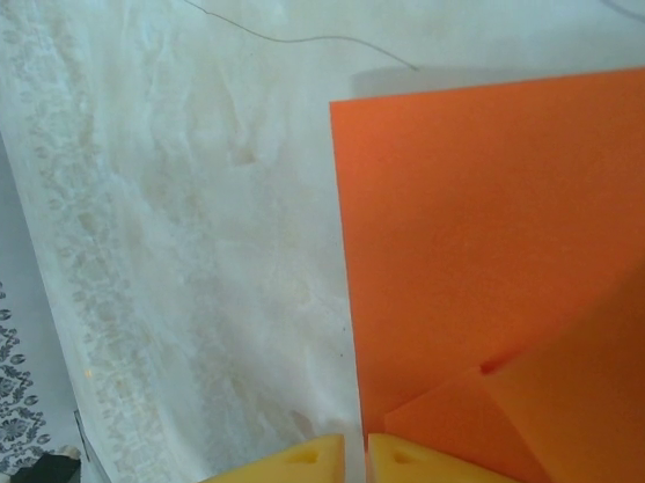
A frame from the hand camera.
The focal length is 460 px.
Need the left-right offset of the orange sheet near (500,205) wrt the fingertips. Reply in plain English.
18 millimeters to the right.

How much up-down offset separates the orange sheet near (500,205) from the TCP's approach line in the tool frame? Reply in plain English.
Estimate: 56 millimeters up.

How far does the camera sit from the orange sheet near (500,205)? Reply in plain English.
59 millimeters from the camera.

